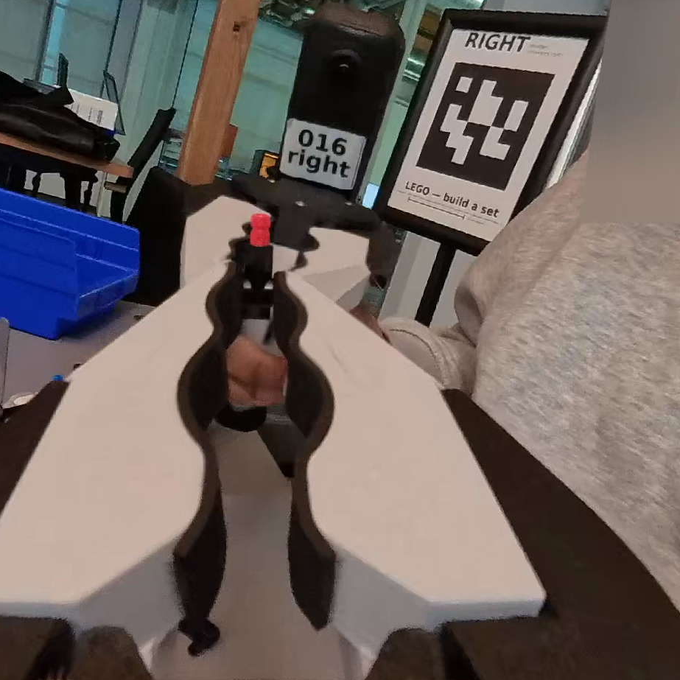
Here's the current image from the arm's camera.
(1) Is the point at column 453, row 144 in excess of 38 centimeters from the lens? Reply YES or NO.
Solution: YES
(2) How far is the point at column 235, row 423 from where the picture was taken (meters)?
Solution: 0.323
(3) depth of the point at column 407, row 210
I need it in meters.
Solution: 0.903
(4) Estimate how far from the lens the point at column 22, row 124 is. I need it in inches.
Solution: 60.1
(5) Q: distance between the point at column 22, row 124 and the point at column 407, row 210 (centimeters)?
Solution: 122.8
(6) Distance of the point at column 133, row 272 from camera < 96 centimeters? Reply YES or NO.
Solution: YES
